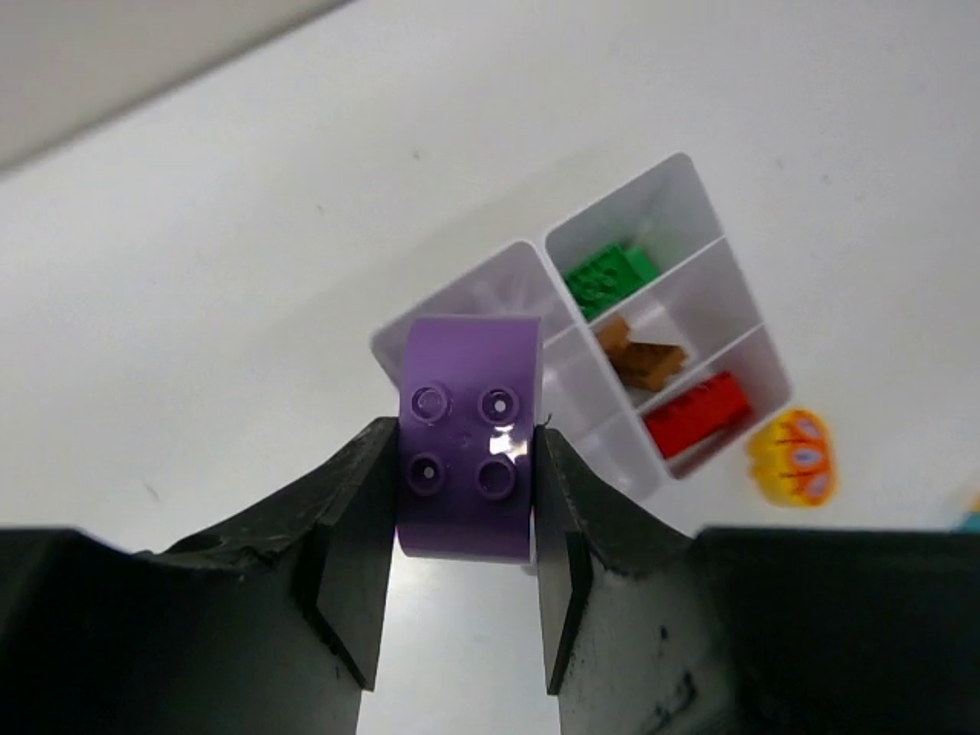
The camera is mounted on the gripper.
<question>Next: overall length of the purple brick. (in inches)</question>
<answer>2.2 inches</answer>
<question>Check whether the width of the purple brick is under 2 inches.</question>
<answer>yes</answer>
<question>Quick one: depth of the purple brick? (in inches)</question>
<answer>5.5 inches</answer>
